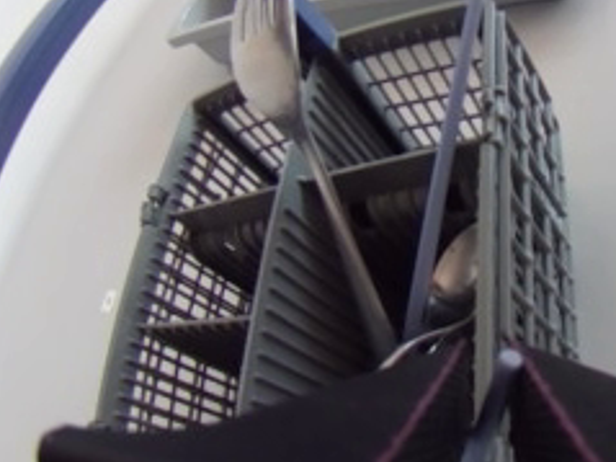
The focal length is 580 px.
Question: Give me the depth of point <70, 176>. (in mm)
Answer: About 625 mm

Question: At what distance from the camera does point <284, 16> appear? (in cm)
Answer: About 17.3 cm

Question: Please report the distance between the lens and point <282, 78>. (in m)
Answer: About 0.176 m

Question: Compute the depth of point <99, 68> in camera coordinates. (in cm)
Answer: About 73.1 cm

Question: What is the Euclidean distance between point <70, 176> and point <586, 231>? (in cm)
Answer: About 55.3 cm

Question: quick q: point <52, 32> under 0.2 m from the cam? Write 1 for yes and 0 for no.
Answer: 1

